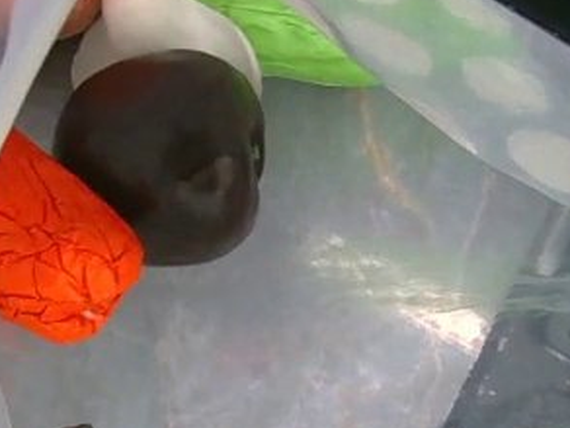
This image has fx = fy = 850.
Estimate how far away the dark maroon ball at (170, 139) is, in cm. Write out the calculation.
Actual span ≈ 6.2 cm
Endpoints: (108, 68), (248, 230)
Apparent span = √((248 − 108)² + (230 − 68)²) = 214 px
Distance from the camera = focal length × actual span / apparent span = 850 × 6.2 / 214 = 24.6 cm
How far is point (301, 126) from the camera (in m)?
0.33
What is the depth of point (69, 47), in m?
0.29
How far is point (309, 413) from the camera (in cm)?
34.2
